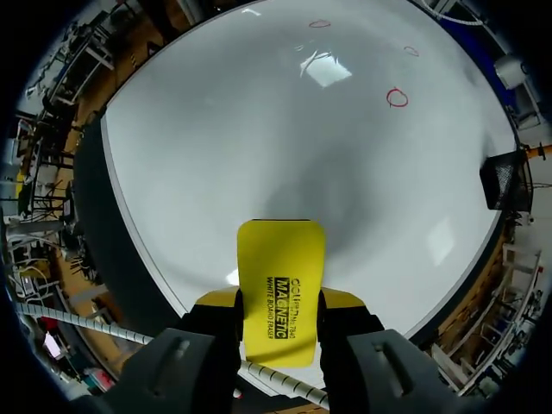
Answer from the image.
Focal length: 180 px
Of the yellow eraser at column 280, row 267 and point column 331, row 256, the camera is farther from point column 331, row 256.
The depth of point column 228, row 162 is 0.16 metres.
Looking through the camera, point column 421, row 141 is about 0.15 metres away.
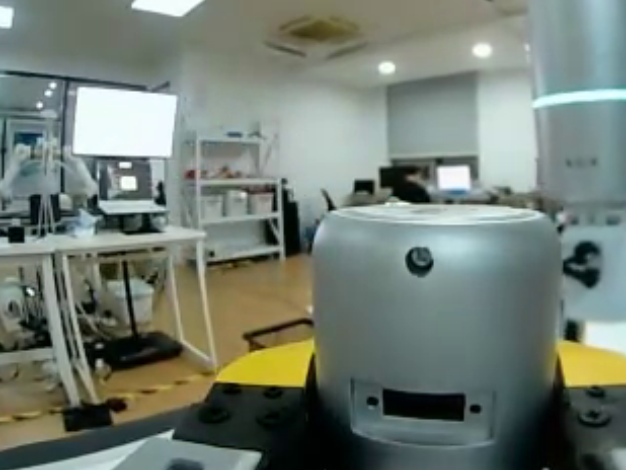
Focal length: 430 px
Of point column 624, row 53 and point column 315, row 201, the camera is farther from point column 315, row 201.
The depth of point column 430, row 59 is 4.91 metres.
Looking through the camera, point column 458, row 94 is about 5.34 metres away.
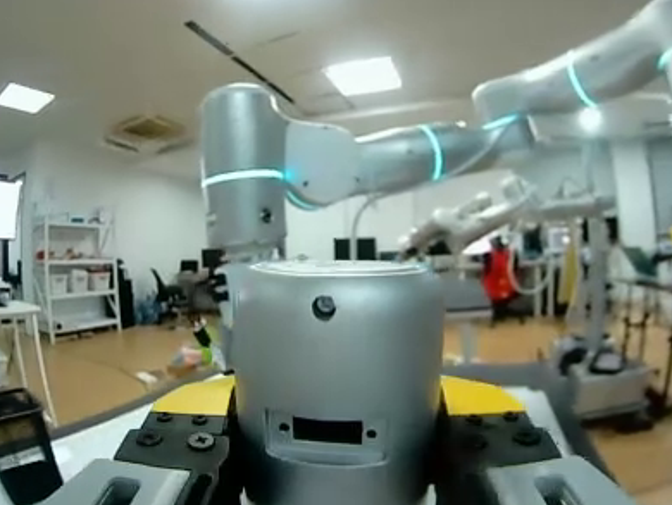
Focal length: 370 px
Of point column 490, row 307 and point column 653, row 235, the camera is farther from point column 653, row 235.
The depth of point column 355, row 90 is 3.36 metres.
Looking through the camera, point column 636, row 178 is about 3.90 metres away.
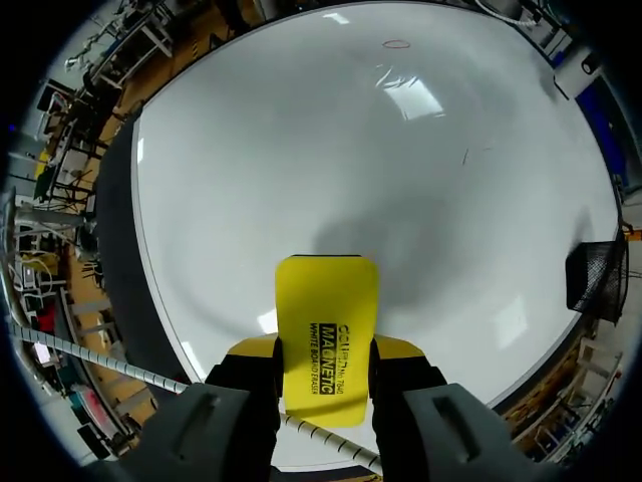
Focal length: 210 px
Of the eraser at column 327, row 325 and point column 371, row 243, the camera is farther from point column 371, row 243.
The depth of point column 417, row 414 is 0.04 metres.
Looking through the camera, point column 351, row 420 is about 0.09 metres away.
